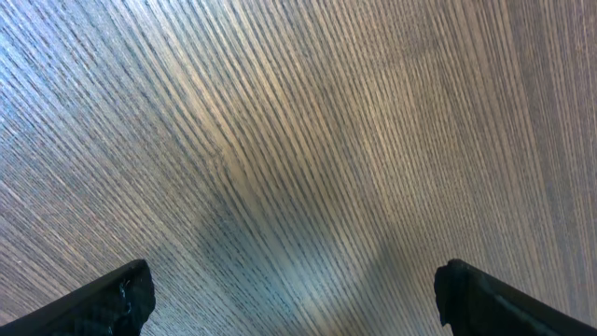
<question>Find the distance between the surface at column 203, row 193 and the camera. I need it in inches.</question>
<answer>4.5in</answer>
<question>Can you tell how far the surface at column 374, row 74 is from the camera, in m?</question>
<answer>0.114m</answer>
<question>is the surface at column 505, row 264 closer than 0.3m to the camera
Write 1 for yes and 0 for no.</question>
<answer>1</answer>
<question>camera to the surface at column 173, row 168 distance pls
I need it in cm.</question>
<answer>10.8cm</answer>
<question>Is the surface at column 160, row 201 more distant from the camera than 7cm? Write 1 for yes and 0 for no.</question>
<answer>1</answer>
